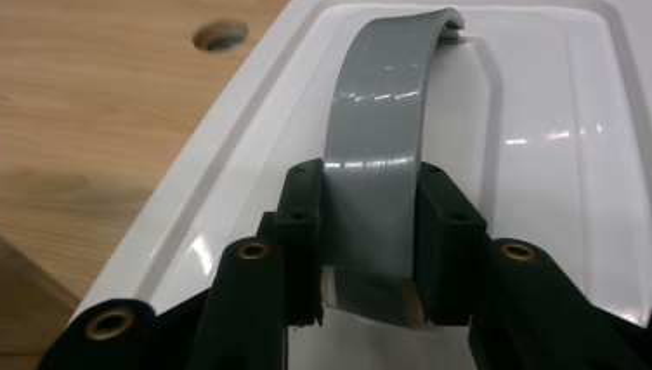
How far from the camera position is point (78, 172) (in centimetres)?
24.8

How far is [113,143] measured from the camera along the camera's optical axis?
0.857 feet

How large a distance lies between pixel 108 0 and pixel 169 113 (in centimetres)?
20.0

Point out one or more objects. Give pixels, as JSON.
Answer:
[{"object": "lid", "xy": [547, 141]}, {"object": "grey handle", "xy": [384, 98]}]

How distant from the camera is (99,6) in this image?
1.217ft

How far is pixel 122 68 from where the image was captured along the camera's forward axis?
31.0 cm

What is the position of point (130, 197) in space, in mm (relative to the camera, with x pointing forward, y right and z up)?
(234, -121, -8)

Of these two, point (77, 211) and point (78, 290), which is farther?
point (77, 211)

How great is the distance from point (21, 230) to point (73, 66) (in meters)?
0.16

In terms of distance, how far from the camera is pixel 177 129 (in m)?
0.27

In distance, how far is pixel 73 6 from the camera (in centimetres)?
37.6

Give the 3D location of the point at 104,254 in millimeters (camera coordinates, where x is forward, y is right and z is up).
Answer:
(212, -125, -39)

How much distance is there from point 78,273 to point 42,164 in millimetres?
97

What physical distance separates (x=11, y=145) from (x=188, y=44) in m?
0.15

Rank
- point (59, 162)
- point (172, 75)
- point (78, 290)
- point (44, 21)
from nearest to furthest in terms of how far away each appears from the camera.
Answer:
point (78, 290) → point (59, 162) → point (172, 75) → point (44, 21)

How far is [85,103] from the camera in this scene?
0.29 meters

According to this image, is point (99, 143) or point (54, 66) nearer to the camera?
point (99, 143)

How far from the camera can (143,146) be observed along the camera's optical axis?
0.26 metres
